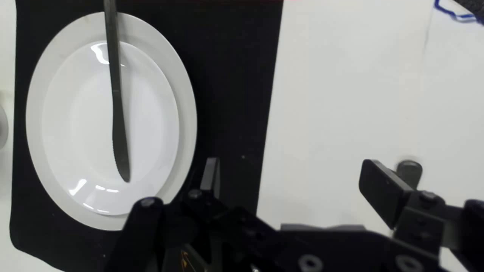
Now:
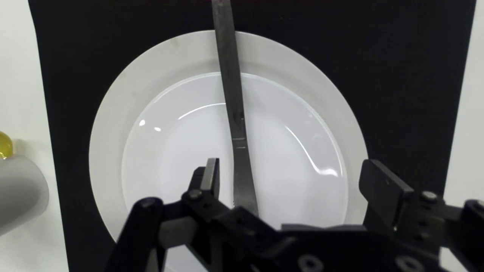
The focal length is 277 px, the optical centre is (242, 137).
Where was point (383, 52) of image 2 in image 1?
[224, 36]
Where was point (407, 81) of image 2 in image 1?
[239, 59]
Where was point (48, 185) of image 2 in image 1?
[8, 126]
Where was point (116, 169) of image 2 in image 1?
[42, 110]
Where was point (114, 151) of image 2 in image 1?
[43, 97]
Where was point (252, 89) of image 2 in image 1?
[130, 55]
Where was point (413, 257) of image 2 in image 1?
on the gripper
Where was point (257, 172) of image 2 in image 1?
[132, 121]
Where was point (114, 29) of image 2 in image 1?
[61, 12]
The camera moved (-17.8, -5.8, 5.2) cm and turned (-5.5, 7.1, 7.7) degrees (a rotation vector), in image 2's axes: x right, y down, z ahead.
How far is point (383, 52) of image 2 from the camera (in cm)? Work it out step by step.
Match in image 1: (224, 36)
Lens distortion: small
Without the rotation = (224, 36) rotated by (5.5, -7.1, -7.7) degrees = (171, 8)
Shift in x = 171 − 383 = -212 px
Pixels from centre = 171 − 242 = -71 px
Depth = (focal length × move right − pixels from centre × move ahead) ÷ shift = (277 × (-17.8) − (-71) × 5.2) ÷ (-212) = (-4930.6 − (-369.2)) ÷ (-212) = -4561.4 ÷ (-212) = 21.5 cm
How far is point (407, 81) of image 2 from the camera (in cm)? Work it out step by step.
Match in image 1: (239, 59)
Lens distortion: small
Without the rotation = (239, 59) rotated by (5.5, -7.1, -7.7) degrees = (191, 32)
Shift in x = 191 − 407 = -216 px
Pixels from centre = 191 − 242 = -51 px
Depth = (focal length × move right − pixels from centre × move ahead) ÷ shift = (277 × (-17.8) − (-51) × 5.2) ÷ (-216) = (-4930.6 − (-265.2)) ÷ (-216) = -4665.4 ÷ (-216) = 21.6 cm
